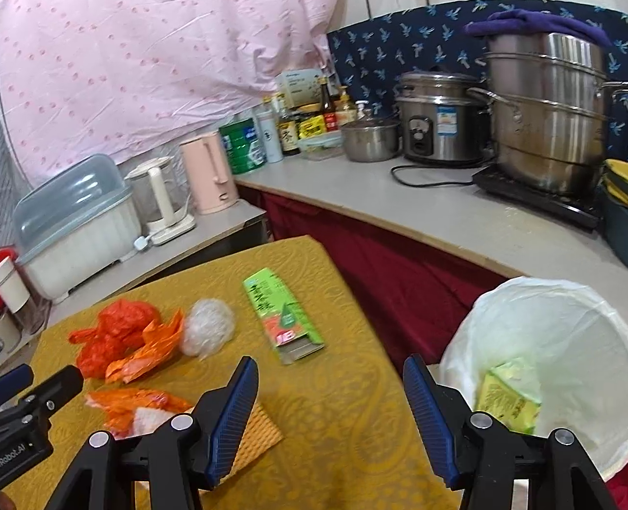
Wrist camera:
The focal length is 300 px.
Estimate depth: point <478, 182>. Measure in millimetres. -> Approx. 529 millimeters
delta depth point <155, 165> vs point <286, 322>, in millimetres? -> Approx. 366 millimeters
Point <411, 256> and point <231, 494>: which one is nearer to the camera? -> Point <231, 494>
